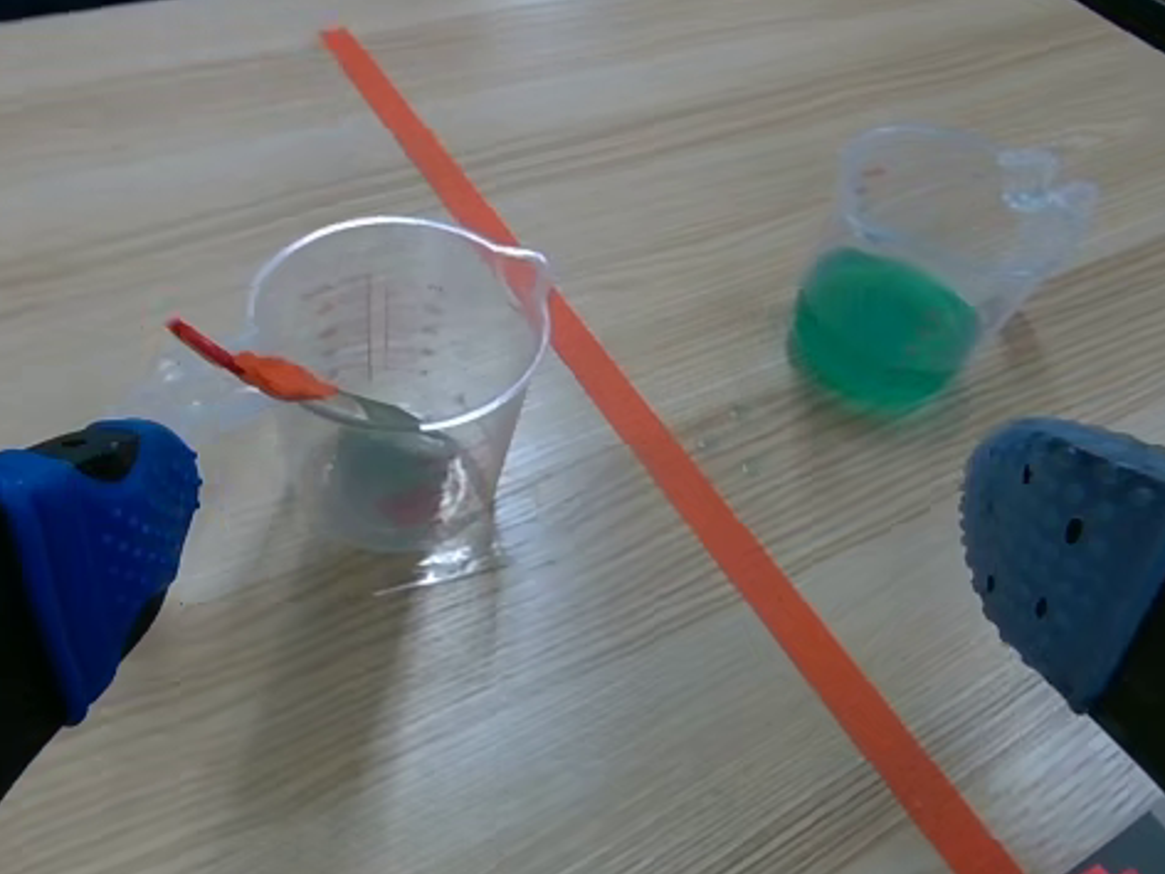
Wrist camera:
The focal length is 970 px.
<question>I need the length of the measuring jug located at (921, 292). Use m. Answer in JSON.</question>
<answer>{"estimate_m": 0.116}</answer>
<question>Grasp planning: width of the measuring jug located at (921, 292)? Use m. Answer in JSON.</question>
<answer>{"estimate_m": 0.077}</answer>
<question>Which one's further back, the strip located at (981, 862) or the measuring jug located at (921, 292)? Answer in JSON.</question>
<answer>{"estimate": "measuring jug"}</answer>
